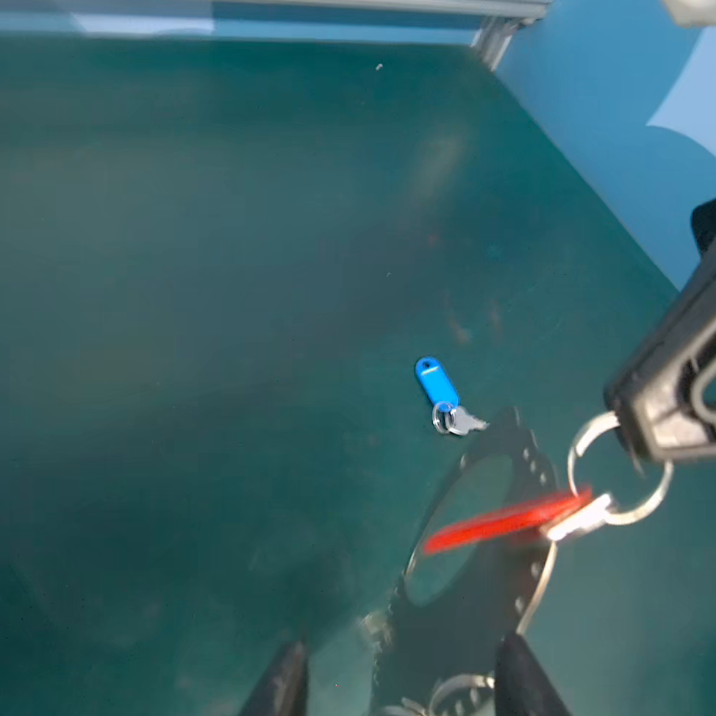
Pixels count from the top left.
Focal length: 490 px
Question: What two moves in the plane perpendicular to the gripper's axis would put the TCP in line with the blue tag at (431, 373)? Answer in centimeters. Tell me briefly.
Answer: Move 3 centimeters right and 9 centimeters down.

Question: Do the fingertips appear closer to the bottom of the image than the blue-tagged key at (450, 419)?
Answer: Yep.

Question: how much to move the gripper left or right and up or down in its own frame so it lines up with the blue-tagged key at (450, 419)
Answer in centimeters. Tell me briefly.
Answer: It's 4 centimeters right and 11 centimeters down.

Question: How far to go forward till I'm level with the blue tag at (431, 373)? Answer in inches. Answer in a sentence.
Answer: Only counting the approach direction, the blue tag at (431, 373) is forward of the fingertip plane by 11 inches.

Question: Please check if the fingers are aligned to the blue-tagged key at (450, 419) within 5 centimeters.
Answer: Nope.

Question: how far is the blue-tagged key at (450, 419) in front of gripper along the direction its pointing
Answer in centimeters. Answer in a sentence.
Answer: Along the gripper's pointing direction, the blue-tagged key at (450, 419) lies ahead of the fingertips by 27 centimeters.

